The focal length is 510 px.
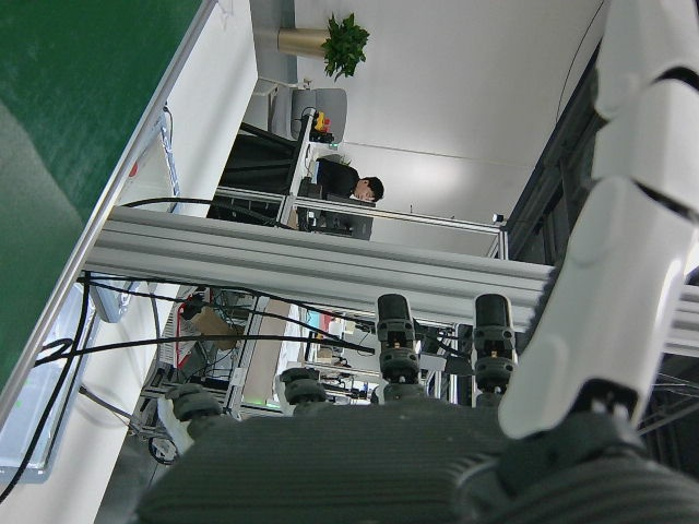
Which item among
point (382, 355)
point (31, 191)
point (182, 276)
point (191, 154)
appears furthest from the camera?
point (191, 154)

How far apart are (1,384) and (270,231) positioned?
0.27m

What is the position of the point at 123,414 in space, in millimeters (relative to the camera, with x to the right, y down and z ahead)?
(-419, 275, 933)

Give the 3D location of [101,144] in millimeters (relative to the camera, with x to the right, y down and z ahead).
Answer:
(-156, -75, 315)

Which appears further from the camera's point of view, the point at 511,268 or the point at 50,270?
the point at 511,268

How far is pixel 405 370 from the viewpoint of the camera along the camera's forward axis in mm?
219

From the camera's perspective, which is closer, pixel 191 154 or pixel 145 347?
pixel 145 347

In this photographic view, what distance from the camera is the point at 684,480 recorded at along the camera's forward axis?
0.07 m

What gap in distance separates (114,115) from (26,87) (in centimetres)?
8.5

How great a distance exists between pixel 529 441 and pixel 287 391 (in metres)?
0.14

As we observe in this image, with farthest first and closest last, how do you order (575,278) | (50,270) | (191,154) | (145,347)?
(191,154), (145,347), (50,270), (575,278)

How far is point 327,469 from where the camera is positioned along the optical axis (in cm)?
8.1

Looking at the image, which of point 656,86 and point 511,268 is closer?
point 656,86

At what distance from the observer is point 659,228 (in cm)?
7.6

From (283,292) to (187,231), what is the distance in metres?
0.11

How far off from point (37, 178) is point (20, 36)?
6.7 cm

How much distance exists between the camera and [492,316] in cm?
22.9

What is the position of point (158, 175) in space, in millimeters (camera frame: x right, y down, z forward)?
(-319, -150, 840)

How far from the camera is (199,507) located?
0.08 metres

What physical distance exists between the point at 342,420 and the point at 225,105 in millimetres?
1414

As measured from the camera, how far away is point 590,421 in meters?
0.07

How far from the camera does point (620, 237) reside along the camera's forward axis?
0.08 metres

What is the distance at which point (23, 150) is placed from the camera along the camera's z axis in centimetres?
24.6
